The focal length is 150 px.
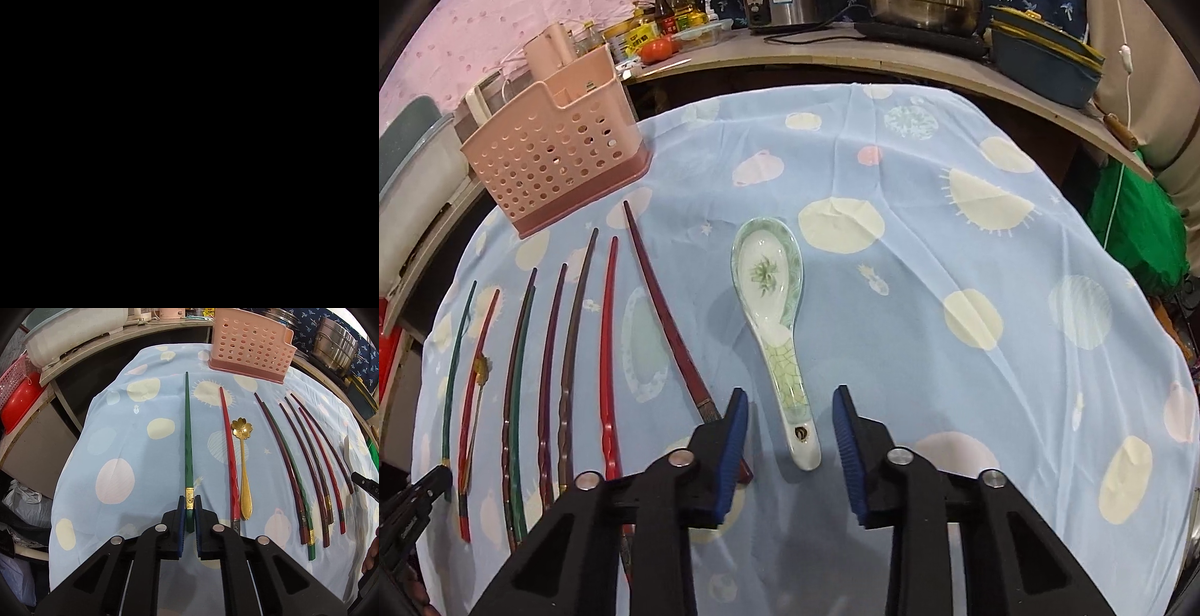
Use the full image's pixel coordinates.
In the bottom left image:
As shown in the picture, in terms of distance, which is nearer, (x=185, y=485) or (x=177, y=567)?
(x=177, y=567)

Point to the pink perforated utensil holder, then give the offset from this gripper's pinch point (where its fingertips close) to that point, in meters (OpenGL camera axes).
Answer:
(251,346), offset (0.119, 0.260, -0.068)

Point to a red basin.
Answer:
[21,400]

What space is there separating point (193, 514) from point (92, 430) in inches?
6.59

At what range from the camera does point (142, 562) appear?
47 millimetres

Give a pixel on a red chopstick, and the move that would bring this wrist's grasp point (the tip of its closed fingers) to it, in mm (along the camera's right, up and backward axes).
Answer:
(228, 452), offset (43, 45, -25)

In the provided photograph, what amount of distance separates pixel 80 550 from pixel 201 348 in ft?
1.470

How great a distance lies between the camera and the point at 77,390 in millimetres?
449

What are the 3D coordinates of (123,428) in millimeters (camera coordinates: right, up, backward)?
(-82, 42, -165)

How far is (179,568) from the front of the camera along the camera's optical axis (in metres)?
0.097

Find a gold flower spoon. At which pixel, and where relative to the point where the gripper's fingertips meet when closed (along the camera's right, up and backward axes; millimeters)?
(243, 471), offset (57, 25, -15)

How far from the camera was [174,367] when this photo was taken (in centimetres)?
24.6

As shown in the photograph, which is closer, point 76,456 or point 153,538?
point 153,538

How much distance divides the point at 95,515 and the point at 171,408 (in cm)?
15.7

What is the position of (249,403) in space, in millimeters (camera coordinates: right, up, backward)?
(93, 90, -202)

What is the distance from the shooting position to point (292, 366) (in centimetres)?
43.5

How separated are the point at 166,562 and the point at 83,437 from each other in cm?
18.3

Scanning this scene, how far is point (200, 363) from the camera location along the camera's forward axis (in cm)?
27.0

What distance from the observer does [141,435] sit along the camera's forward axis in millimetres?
159

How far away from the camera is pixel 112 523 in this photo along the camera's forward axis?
110 mm

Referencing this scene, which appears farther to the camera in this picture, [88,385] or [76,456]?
[88,385]

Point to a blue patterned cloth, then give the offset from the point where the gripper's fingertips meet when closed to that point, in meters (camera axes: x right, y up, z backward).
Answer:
(118,440), offset (-0.083, 0.060, -0.024)

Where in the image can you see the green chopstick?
(187, 431)
